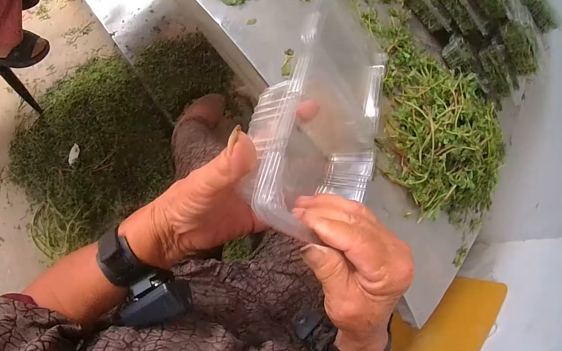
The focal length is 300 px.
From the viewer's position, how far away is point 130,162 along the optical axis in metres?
0.820

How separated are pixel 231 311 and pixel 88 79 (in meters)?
0.874

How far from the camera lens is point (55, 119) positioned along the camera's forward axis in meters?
0.781

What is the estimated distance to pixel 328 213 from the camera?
0.209 meters

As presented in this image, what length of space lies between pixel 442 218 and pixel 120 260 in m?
0.386

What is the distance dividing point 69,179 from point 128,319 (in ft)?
2.477

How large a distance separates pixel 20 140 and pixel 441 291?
1.189 metres

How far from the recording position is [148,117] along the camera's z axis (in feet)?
2.711

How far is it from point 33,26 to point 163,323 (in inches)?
50.20

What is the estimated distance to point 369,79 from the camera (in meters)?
0.291

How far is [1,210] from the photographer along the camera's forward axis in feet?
2.217

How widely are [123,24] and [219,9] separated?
2.408 feet

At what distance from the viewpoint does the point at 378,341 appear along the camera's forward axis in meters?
0.219

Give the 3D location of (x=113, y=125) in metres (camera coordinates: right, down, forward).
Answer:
(-0.504, -0.158, 0.805)

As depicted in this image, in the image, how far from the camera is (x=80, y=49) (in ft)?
2.843

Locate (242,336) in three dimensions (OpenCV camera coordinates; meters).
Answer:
(-0.039, 0.197, 0.329)

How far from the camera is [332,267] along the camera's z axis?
0.195 m

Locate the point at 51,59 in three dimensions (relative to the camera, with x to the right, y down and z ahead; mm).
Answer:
(-835, -451, 825)
